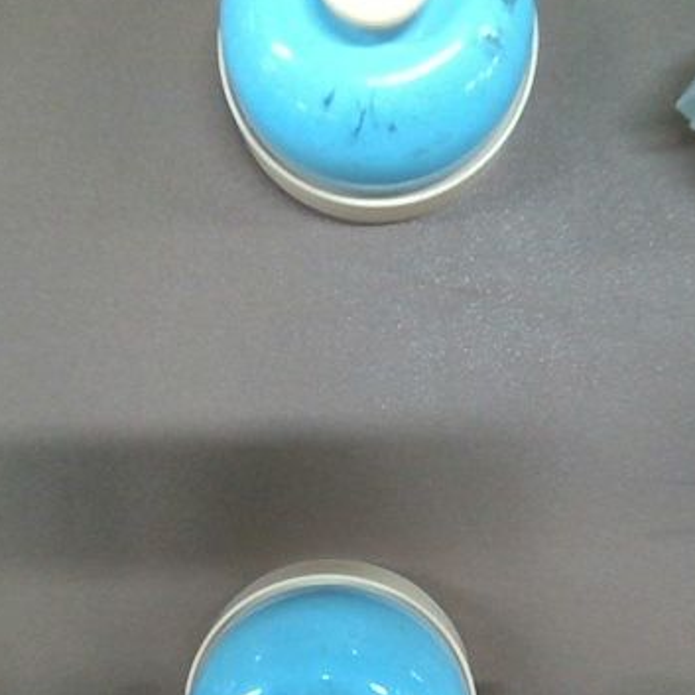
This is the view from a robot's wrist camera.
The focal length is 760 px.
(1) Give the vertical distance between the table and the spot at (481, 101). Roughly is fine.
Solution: 28 mm
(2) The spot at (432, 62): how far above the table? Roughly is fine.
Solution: 34 mm
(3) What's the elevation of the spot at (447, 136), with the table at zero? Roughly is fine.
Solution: 26 mm
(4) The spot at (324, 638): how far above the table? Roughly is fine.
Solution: 26 mm
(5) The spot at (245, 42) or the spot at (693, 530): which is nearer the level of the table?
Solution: the spot at (693, 530)
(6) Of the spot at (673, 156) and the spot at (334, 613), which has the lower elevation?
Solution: the spot at (673, 156)
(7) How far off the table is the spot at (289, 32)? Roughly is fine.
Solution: 34 mm
